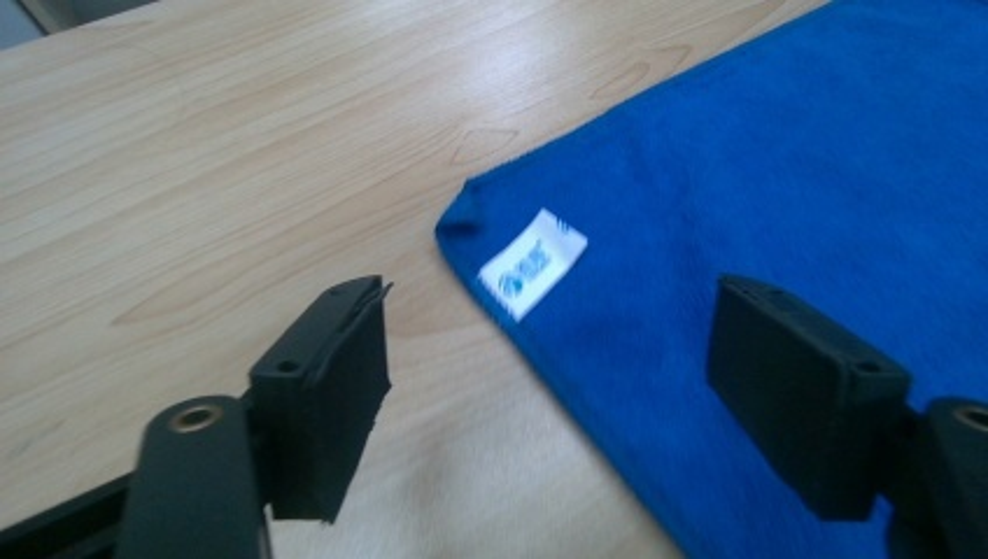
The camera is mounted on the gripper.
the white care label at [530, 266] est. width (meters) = 0.02
